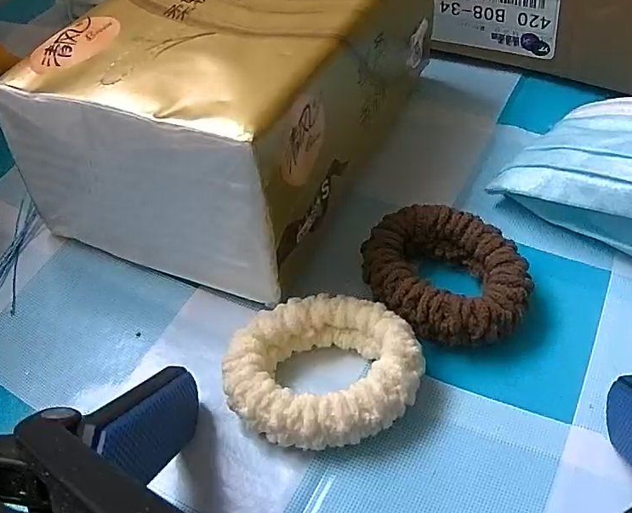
<question>Would you say the surface at (363, 398) sits under 10 centimetres away from the camera?</question>
<answer>no</answer>
<question>What's the camera depth reading for the surface at (443, 302)?</question>
<answer>The surface at (443, 302) sits about 16.0 centimetres away.</answer>
<question>What's the 3D distance the surface at (617, 432) to the surface at (105, 485)?</question>
<answer>Roughly 11.2 centimetres in a straight line.</answer>
<question>Camera-to-surface at (228, 361) range?</question>
<answer>15.5 centimetres or so.</answer>
<question>Is the surface at (125, 448) in excess of 20 centimetres from the lens?</question>
<answer>no</answer>
